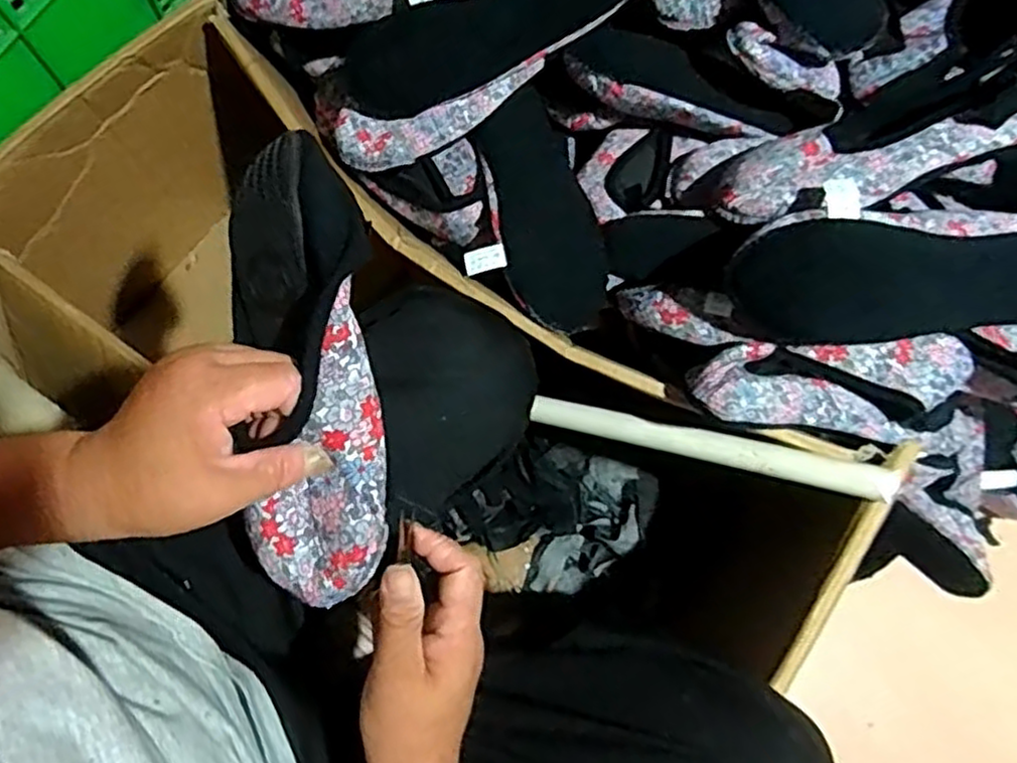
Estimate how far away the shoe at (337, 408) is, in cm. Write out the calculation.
Edges: (292, 133), (323, 608)
Actual span parallel to the image plane: about 24.7 cm
Span in the image = sqrt((323 - 292)^2 + (608 - 133)^2) = 476 px
Focal length: about 710 px
Distance = focal length * actual span / span in the image = 710 * 24.7 / 476 = 36.8 cm
